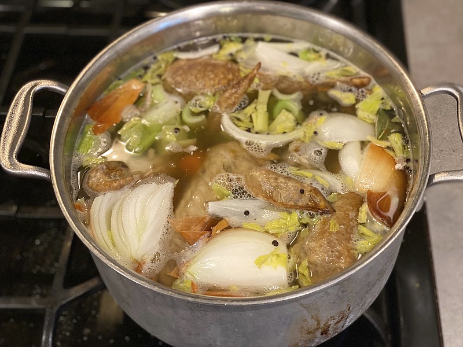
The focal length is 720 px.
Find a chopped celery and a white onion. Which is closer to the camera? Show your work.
Chopped celery: pixel (138, 135), depth ≈ 61.4 cm
White onion: pixel (237, 262), depth ≈ 52.1 cm
Compare the depths: 52.1 < 61.4
Answer: white onion
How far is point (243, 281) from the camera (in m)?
0.520
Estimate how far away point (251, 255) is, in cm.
52.4
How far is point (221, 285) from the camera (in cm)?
52.2
